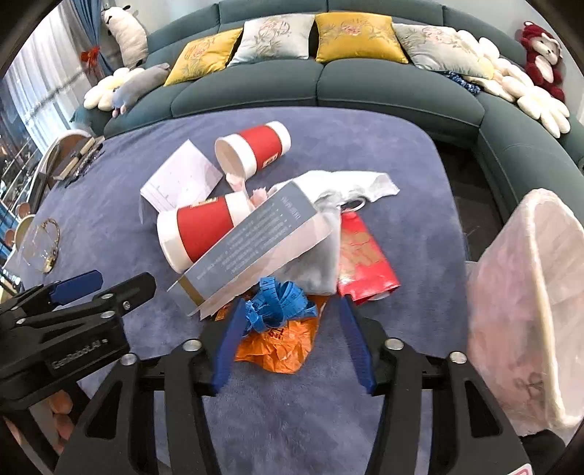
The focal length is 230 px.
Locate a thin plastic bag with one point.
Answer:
[540,292]

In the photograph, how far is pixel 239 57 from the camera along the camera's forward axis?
84.8 centimetres

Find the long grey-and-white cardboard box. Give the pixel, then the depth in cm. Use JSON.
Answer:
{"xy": [256, 238], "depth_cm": 15.5}

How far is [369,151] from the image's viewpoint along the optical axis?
30.1cm

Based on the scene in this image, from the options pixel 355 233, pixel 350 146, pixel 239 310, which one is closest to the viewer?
pixel 239 310

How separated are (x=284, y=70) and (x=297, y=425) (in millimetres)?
1061

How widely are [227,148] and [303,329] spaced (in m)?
0.214

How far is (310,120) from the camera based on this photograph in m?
0.366

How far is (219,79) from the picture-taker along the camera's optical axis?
2.635 feet

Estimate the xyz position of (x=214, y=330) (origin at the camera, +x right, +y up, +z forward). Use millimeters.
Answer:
(-34, -36, 88)

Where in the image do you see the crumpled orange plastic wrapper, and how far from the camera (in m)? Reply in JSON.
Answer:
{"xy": [281, 351], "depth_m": 0.153}

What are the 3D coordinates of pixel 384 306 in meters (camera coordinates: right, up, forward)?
(0.080, -0.053, 0.183)

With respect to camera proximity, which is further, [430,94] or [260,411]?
[430,94]

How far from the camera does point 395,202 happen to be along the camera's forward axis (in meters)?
0.243

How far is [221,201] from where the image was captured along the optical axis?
0.649 ft

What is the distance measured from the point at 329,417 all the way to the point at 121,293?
0.559ft

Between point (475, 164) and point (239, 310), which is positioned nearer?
point (239, 310)

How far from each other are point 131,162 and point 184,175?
289 millimetres

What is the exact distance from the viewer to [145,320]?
19.8cm

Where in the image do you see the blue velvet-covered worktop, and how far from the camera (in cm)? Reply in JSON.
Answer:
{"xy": [329, 420], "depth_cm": 13.7}

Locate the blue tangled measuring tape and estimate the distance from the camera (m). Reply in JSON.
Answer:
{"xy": [277, 300], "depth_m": 0.147}

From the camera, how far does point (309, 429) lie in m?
0.135
